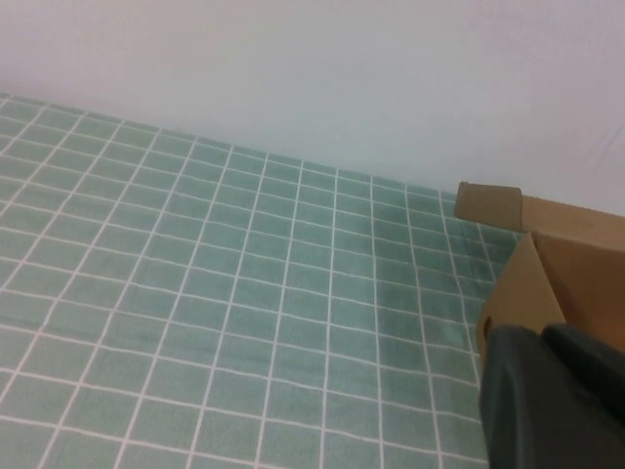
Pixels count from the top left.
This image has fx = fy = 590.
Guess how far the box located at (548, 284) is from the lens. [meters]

Approx. 0.471 m.

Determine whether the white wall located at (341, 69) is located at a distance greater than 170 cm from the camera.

Nope.

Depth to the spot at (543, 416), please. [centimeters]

Approx. 7.9 cm.

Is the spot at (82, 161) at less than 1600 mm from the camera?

Yep.

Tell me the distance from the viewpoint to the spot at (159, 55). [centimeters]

Approx. 71.7 cm.

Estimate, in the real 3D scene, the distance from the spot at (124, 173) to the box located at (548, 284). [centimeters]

Approx. 46.8 cm.

